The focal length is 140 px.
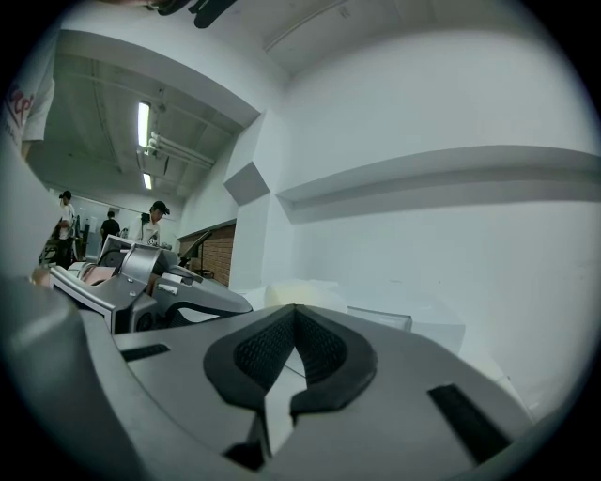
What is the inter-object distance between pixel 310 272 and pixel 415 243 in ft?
1.725

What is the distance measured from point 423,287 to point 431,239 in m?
0.189

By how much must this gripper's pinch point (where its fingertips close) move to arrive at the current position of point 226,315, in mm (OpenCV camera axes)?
(-65, 24, 16)

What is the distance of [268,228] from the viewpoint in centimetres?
77.7

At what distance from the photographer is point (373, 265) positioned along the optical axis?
56.8 cm

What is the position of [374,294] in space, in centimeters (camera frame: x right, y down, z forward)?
(32.0, 24.3, 54.2)

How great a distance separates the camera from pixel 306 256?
0.800 m

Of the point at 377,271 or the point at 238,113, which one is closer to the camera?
the point at 377,271

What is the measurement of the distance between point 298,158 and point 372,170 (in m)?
0.426

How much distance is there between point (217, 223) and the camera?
153.1 centimetres

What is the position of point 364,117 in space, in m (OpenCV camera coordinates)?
(0.311, -0.569, 0.518)

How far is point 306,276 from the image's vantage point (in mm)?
776

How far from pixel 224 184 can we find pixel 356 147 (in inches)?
36.43

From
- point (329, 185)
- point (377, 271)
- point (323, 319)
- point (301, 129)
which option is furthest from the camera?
point (301, 129)

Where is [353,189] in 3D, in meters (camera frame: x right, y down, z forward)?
(0.278, -0.249, 0.681)

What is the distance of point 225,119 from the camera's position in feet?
5.934

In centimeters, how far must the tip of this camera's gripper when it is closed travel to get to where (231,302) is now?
7.0

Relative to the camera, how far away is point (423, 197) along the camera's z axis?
469 millimetres

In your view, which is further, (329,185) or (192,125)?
(192,125)

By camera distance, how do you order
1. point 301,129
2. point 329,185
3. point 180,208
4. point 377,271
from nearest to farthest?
point 377,271 → point 329,185 → point 301,129 → point 180,208

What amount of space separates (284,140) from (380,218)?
82.0 cm

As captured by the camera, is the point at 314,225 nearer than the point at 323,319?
No

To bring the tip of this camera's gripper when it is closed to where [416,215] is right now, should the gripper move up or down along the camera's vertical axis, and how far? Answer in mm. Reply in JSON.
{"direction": "up", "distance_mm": 144}

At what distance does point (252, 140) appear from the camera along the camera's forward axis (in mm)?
810

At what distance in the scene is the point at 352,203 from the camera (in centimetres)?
67.6

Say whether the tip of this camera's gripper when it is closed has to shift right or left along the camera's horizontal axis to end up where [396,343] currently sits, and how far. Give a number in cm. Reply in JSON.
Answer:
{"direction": "right", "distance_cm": 5.5}

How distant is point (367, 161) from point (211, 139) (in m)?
3.084
